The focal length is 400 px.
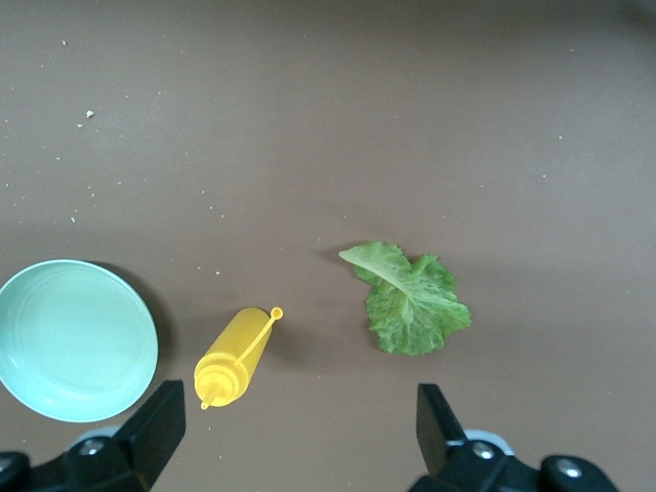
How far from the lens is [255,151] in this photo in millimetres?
448

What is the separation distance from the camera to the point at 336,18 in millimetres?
428

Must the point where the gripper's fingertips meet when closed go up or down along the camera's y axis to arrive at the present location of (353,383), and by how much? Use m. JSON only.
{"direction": "down", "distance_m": 0.109}

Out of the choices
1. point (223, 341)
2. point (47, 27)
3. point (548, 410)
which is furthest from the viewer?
point (548, 410)

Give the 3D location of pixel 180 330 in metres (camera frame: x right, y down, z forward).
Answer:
(-0.182, 0.101, 0.480)

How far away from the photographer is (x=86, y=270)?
1.493 feet

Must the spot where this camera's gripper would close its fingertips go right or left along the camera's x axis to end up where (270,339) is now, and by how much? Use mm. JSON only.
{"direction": "left", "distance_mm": 63}

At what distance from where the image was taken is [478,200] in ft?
1.50

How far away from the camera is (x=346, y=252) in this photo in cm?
43.2

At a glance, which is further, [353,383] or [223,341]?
[353,383]

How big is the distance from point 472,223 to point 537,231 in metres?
0.08

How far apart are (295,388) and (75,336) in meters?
0.28

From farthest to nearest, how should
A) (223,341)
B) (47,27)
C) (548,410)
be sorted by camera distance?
(548,410)
(47,27)
(223,341)

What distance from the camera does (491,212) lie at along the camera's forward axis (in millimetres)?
458

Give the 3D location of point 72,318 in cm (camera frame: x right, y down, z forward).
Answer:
(-31.0, 8.5, 47.2)

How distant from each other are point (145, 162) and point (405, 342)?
367 millimetres

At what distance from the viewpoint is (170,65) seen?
43.5 centimetres

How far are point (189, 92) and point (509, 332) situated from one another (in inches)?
18.39

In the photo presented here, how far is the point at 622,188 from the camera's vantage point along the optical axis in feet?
1.49

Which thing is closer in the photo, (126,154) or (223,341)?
(223,341)

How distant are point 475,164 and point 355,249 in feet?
0.55

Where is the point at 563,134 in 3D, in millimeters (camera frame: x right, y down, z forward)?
(263, -128, 445)

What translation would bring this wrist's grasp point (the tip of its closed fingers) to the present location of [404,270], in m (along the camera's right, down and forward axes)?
(0.094, -0.035, 0.284)

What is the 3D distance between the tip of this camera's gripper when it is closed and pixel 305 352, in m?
0.33

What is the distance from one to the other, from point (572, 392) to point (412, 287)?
252mm

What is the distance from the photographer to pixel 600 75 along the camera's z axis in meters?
0.44

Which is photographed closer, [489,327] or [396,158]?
[396,158]
